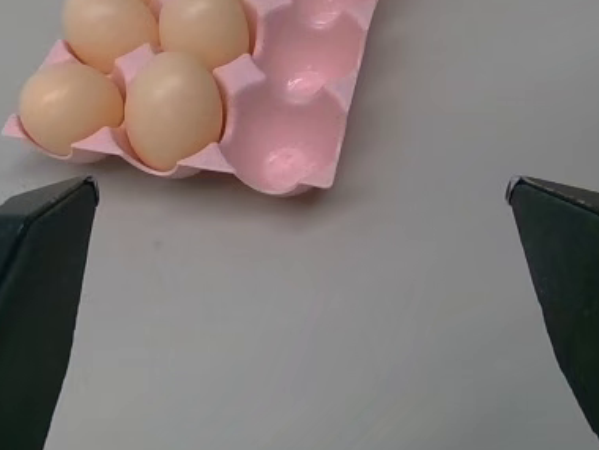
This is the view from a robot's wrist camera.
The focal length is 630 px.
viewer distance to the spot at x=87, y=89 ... 24.4 centimeters.
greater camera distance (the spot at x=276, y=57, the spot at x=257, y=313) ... The spot at x=276, y=57.
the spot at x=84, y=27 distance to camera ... 25.6 centimeters.
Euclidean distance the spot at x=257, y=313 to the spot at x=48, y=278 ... 14.2 centimeters.
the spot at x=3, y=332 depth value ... 6.4 centimeters.
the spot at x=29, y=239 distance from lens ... 7.1 centimeters.
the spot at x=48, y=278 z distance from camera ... 7.6 centimeters.
